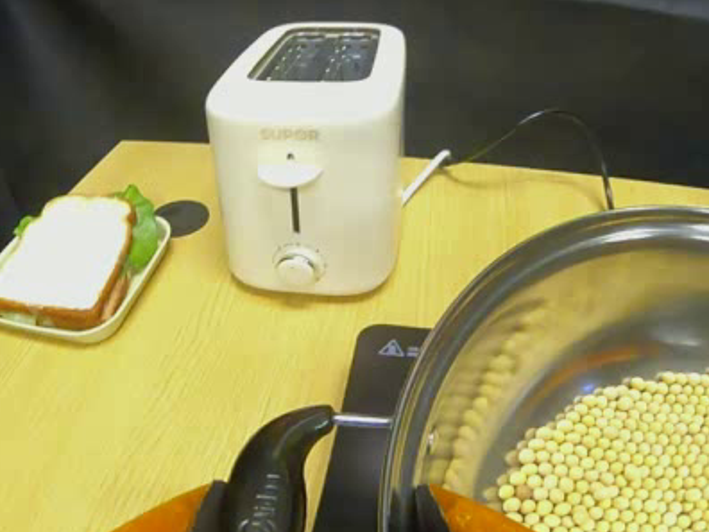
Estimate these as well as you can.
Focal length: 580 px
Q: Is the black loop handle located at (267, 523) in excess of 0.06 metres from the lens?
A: Yep.
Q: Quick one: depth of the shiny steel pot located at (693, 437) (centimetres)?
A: 20.7 centimetres.
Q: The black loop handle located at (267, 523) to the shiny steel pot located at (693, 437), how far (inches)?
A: 7.4 inches.
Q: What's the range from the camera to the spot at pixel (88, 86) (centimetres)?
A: 58.3 centimetres.
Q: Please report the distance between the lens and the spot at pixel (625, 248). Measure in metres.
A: 0.214 metres.
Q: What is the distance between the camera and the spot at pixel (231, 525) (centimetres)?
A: 12.0 centimetres.
